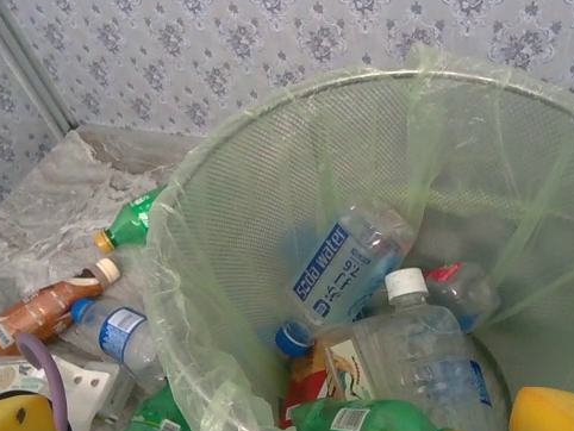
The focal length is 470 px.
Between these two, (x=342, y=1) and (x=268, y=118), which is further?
(x=342, y=1)

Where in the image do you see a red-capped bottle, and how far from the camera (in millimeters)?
(454, 289), 378 millimeters

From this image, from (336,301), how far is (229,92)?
0.449m

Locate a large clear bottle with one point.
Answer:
[419, 358]

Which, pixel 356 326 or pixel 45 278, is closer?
pixel 356 326

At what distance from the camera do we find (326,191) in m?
0.386

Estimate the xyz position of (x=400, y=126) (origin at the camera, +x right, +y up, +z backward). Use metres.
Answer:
(0.084, 0.065, -0.347)

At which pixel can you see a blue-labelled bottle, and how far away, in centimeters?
[348,267], 36.6 centimeters

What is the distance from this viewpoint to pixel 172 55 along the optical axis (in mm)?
708

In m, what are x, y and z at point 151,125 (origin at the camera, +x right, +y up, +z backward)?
(-0.244, 0.162, -0.842)

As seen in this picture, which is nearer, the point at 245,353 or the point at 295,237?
the point at 245,353

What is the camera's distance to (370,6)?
1.796ft

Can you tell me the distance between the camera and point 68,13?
0.721 meters

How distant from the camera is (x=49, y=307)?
533 mm

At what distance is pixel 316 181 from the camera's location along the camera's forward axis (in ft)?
1.228

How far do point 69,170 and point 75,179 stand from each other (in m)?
0.030

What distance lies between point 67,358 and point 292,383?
0.290 meters

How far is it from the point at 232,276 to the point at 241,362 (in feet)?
0.211

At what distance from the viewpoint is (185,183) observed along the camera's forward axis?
0.921 ft

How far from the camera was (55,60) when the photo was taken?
2.654 feet
